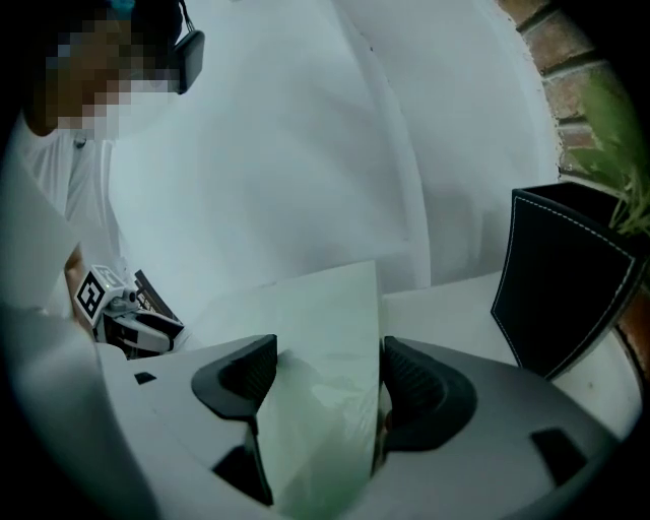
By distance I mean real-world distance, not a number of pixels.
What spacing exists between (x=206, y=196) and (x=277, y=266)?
0.35 metres

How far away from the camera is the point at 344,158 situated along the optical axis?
0.28m

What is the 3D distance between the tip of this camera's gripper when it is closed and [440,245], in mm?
191

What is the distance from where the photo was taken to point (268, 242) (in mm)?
442

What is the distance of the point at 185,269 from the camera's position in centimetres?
53.2

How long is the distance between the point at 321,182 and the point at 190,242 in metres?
0.62

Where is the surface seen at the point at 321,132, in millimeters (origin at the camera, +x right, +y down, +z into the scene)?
(-13, -261, 265)

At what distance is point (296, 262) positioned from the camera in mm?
457

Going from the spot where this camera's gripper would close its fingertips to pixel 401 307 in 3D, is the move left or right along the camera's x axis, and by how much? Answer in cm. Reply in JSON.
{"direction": "right", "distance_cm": 10.6}

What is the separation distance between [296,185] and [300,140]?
101 mm

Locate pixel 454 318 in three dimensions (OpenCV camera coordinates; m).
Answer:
(0.138, 0.065, 0.133)

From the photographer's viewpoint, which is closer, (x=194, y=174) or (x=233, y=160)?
(x=233, y=160)

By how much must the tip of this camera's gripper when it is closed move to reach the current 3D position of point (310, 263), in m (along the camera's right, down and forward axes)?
(-0.044, -0.039, 0.338)

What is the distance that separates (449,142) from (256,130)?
396 millimetres

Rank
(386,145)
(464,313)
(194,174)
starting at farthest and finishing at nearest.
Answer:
1. (194,174)
2. (386,145)
3. (464,313)

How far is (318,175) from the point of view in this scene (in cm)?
31.4

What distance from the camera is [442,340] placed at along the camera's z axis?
124 millimetres

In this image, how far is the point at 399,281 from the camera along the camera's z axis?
1.261 ft

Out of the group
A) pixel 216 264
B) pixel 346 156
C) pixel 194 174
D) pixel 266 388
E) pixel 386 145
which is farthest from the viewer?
pixel 216 264

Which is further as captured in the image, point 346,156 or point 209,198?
point 209,198

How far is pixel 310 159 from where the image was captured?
300 millimetres

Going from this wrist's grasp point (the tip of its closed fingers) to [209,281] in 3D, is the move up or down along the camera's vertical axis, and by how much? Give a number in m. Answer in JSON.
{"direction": "down", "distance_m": 0.051}

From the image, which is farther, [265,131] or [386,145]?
[265,131]

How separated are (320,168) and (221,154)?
0.31 m

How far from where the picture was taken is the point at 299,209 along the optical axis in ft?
1.21

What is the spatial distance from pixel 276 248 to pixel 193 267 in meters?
0.45

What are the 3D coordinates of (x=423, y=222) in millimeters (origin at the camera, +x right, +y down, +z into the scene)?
(129, -48, 186)
